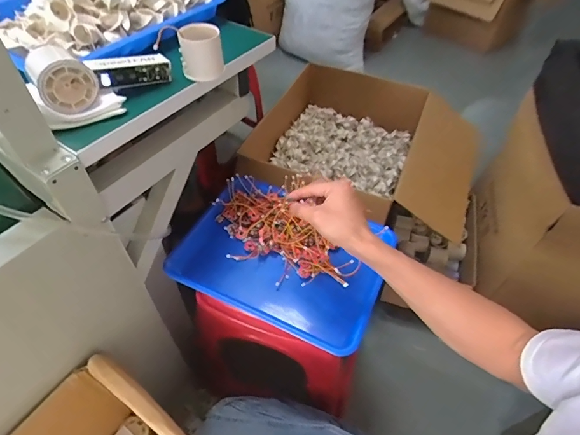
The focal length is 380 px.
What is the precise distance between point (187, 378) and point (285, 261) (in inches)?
16.91

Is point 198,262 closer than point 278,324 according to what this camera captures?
No

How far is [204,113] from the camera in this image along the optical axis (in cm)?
57.7

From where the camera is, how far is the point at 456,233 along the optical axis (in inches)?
65.45

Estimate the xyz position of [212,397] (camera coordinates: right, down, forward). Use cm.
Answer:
(-18.5, 42.7, 90.1)

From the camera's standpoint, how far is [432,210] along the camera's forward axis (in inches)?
64.67

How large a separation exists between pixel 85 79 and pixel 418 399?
1050 mm

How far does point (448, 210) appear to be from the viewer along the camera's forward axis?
1.593 m

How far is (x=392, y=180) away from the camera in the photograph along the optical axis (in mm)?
1143

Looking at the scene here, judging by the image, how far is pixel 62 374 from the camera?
564 mm

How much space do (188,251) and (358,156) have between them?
0.777m

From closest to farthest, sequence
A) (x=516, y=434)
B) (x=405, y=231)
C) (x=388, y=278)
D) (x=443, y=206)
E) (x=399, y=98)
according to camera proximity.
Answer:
(x=388, y=278) → (x=516, y=434) → (x=405, y=231) → (x=399, y=98) → (x=443, y=206)

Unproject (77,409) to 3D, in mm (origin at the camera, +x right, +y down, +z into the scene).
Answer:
(-378, 342, 674)

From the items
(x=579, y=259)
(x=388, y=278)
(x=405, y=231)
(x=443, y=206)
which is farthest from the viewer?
(x=443, y=206)

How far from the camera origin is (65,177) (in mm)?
391

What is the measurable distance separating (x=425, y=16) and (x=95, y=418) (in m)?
2.366

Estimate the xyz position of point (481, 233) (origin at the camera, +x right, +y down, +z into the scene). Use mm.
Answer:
(531, 43, 1049)

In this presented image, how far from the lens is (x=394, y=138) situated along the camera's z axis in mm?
1293

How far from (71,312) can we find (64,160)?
0.853ft

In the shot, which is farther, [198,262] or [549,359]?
[198,262]

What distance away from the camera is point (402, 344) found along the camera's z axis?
1051 mm

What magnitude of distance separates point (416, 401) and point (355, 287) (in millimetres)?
604
